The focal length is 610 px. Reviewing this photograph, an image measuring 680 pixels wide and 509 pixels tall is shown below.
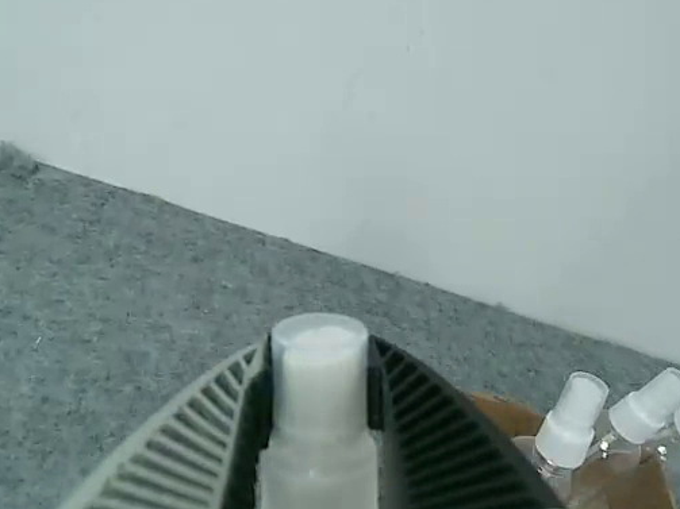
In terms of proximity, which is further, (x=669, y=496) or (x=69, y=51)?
(x=69, y=51)

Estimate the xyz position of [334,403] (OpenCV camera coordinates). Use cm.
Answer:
(-0.1, 3.0, 12.2)

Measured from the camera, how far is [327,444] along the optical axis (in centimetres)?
12.4

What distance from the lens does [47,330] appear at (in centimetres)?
35.1

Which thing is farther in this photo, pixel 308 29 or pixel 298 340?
pixel 308 29

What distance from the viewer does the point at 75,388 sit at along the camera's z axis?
331 millimetres

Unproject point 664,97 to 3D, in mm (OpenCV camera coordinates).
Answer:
(218, -106, 407)

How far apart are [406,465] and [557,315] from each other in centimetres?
46.8

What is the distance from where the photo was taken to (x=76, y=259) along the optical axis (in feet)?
1.277

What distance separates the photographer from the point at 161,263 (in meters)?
0.407

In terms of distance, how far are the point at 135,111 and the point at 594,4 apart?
32.2 centimetres

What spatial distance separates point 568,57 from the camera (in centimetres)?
40.1

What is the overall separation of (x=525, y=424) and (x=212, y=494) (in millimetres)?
317

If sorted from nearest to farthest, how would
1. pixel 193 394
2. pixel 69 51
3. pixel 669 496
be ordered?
1. pixel 193 394
2. pixel 669 496
3. pixel 69 51

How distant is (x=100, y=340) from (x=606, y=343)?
1.250 ft

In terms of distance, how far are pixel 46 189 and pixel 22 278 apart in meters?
0.080

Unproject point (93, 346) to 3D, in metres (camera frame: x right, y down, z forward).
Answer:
(-0.139, 0.052, 0.351)

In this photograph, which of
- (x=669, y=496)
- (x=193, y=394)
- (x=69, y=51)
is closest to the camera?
(x=193, y=394)

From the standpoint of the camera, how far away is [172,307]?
1.265 feet

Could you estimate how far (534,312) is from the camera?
52.3 centimetres

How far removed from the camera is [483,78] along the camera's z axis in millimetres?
416

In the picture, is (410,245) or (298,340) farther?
(410,245)

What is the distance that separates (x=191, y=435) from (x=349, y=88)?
36.6cm
